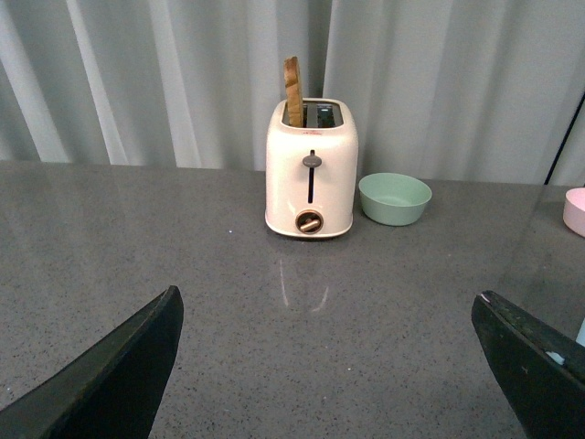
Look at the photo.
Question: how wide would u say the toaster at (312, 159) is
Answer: About 0.123 m, judging by the image.

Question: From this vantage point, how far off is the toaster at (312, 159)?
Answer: The depth is 0.457 m.

